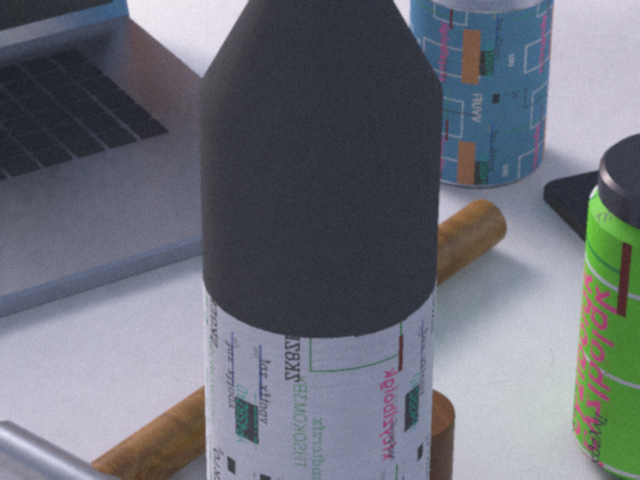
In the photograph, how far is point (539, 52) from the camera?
1.217 meters

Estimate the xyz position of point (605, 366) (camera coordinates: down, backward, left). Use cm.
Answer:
(5.4, -101.1, -12.1)

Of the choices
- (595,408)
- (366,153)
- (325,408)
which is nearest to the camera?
(366,153)

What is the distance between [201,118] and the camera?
2.777ft

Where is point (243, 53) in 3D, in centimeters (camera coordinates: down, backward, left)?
(-6.5, -82.7, 2.7)

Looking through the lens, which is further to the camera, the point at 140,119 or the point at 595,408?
the point at 140,119

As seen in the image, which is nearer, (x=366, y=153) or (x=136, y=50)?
(x=366, y=153)

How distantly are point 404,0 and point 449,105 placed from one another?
8.97 inches

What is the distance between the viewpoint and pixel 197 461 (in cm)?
104.9

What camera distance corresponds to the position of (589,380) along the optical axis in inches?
40.35

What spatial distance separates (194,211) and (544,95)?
0.194 m

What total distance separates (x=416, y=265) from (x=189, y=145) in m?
0.418

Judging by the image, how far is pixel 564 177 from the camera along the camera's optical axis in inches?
48.96

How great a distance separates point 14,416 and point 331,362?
259 millimetres

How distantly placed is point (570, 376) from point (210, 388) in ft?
0.841

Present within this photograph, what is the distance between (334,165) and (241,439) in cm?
13.1

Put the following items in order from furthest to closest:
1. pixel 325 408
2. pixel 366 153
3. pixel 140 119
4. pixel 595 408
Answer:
1. pixel 140 119
2. pixel 595 408
3. pixel 325 408
4. pixel 366 153

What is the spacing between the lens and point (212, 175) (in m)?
0.847

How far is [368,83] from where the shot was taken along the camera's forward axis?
0.818 metres

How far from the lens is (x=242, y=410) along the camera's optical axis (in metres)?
0.887

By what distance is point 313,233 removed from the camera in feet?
2.735

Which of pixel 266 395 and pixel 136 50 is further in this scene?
pixel 136 50

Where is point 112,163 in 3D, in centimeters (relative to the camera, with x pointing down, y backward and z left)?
(-4.0, -124.5, 10.9)
